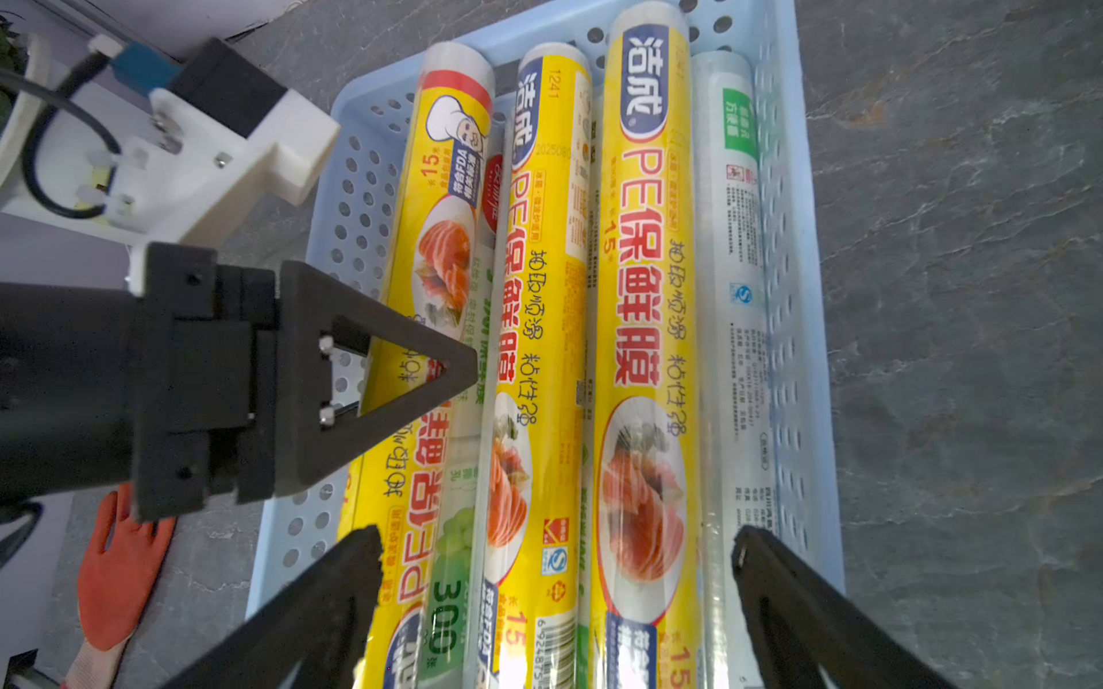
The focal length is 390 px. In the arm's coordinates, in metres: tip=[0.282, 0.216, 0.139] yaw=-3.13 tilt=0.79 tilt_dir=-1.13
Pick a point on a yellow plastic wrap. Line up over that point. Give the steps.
Yellow plastic wrap: at (647, 358)
Spot straight below the gripper: (606, 520)
Gap right in the picture ≈ 0.018 m
Gap up in the picture ≈ 0.054 m
Picture right, in the arm's axes = (cos(yaw), sin(yaw)) = (cos(-3.13), sin(-3.13)) = (-1.000, -0.012)
Picture up, in the arm's axes = (-sin(yaw), cos(yaw)) = (0.012, -1.000)
Move = gap right × picture right + gap up × picture up = 0.018 × (-1.000, -0.012) + 0.054 × (0.012, -1.000) = (-0.017, -0.054) m
Target = tip + move = (0.282, 0.216) + (-0.017, -0.054) = (0.265, 0.162) m
Distance to move = √((-0.017)² + (-0.054)²) = 0.057 m
Lined up before moving (within 0.02 m)? 0.057 ≥ 0.02, so no
